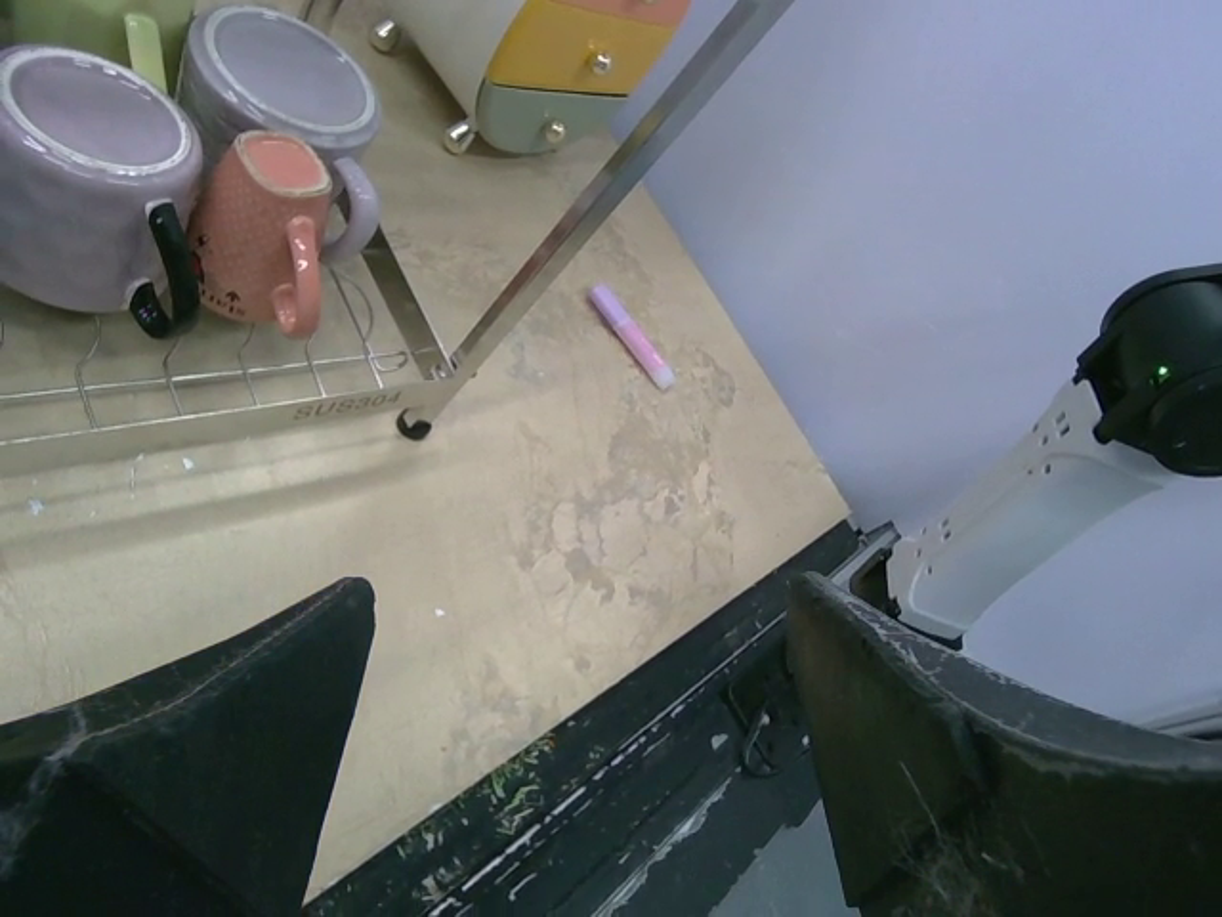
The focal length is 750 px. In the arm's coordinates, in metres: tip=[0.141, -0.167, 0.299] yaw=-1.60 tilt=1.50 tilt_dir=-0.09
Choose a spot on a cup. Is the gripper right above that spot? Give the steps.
Cup: pixel (260, 214)
Spot straight below the gripper: (215, 832)
Error right in the image ≈ -0.084 m (measured parallel to the ground, though from here the point appears right of the landing spot)
Error up in the image ≈ 0.251 m
Image right, in the arm's axes = (cos(yaw), sin(yaw)) = (cos(-1.60), sin(-1.60)) = (-0.029, -1.000)
Image up, in the arm's axes = (-sin(yaw), cos(yaw)) = (1.000, -0.029)
Move = error right * image right + error up * image up = -0.084 * (-0.029, -1.000) + 0.251 * (1.000, -0.029) = (0.253, 0.077) m
Goal = tip + move = (0.141, -0.167) + (0.253, 0.077) = (0.394, -0.090) m
Length of the move = sqrt(0.253^2 + 0.077^2) = 0.264 m
Lined up (within 0.02 m)? 0.264 >= 0.02, so no
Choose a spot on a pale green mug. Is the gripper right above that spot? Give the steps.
Pale green mug: pixel (134, 33)
Spot straight below the gripper: (215, 832)
Error right in the image ≈ -0.166 m
Error up in the image ≈ 0.321 m
Image right, in the arm's axes = (cos(yaw), sin(yaw)) = (cos(-1.60), sin(-1.60)) = (-0.029, -1.000)
Image up, in the arm's axes = (-sin(yaw), cos(yaw)) = (1.000, -0.029)
Move = error right * image right + error up * image up = -0.166 * (-0.029, -1.000) + 0.321 * (1.000, -0.029) = (0.326, 0.157) m
Goal = tip + move = (0.141, -0.167) + (0.326, 0.157) = (0.467, -0.010) m
Length of the move = sqrt(0.326^2 + 0.157^2) = 0.362 m
Lined up (within 0.02 m)? 0.362 >= 0.02, so no
